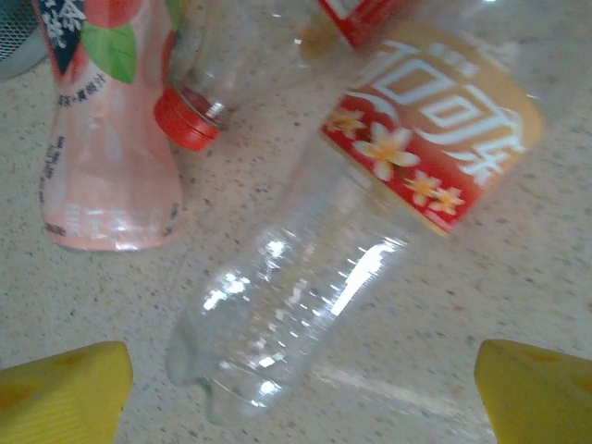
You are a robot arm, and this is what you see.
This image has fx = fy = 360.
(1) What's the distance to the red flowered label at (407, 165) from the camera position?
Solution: 10.6 cm
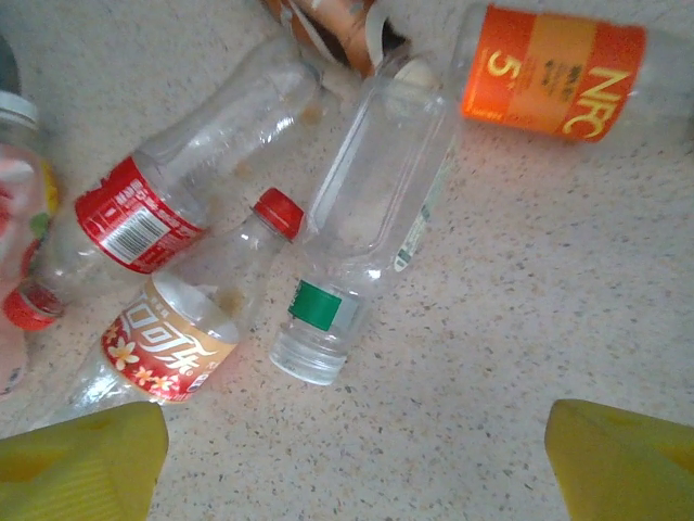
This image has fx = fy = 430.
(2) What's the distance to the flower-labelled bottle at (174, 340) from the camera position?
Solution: 21.8 cm
